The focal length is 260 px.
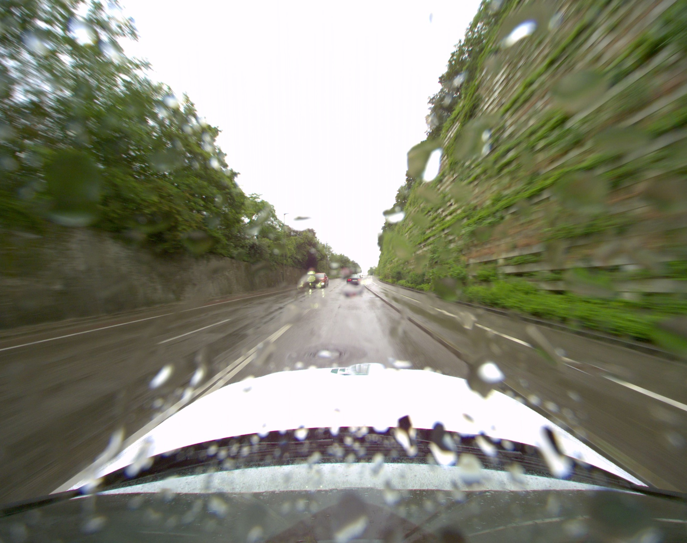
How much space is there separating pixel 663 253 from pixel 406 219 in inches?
1388

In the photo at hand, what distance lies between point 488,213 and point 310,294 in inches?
480

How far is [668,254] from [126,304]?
15641mm

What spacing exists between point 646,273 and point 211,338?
377 inches

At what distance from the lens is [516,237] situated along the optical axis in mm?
9478

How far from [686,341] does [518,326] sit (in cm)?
254

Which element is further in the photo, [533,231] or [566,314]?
[533,231]

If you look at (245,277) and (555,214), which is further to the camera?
(245,277)

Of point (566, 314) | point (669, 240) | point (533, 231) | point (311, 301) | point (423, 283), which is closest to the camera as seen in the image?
point (669, 240)

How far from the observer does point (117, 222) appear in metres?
9.81

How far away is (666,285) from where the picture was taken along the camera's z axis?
191 inches

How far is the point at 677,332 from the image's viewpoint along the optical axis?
394cm

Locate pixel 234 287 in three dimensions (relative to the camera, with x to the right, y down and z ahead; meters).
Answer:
(-7.96, 1.21, 17.91)

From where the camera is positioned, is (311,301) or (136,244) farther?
(311,301)

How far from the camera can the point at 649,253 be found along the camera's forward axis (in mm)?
5166

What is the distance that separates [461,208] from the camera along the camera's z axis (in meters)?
15.9

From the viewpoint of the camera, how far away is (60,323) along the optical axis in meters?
7.79

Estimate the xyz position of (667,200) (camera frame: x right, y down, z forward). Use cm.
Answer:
(631, -136, 508)

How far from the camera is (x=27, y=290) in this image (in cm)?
724

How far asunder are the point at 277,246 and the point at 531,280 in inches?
851

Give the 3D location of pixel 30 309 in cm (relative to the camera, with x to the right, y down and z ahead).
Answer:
(-886, 108, 715)

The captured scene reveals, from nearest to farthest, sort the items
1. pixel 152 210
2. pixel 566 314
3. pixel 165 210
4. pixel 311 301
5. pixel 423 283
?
pixel 566 314 < pixel 152 210 < pixel 165 210 < pixel 311 301 < pixel 423 283

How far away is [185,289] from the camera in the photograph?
13.3 metres
